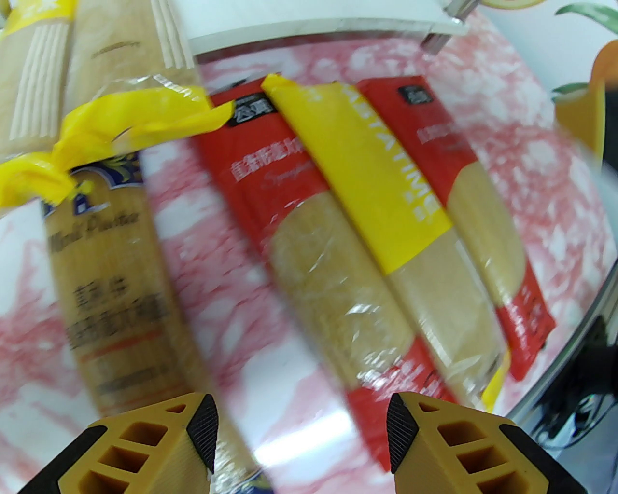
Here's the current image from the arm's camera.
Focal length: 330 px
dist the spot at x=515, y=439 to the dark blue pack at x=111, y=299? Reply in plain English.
In the real scene, the spot at x=515, y=439 and the dark blue pack at x=111, y=299 are separated by 7.3 inches, point to point.
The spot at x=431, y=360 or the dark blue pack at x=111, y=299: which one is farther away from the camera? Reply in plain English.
Looking at the spot at x=431, y=360 and the dark blue pack at x=111, y=299, the one further back is the spot at x=431, y=360.
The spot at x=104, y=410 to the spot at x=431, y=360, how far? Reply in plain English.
The straight-line distance between the spot at x=104, y=410 and the spot at x=431, y=360 is 7.9 inches.
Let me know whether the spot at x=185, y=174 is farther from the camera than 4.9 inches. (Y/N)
Y
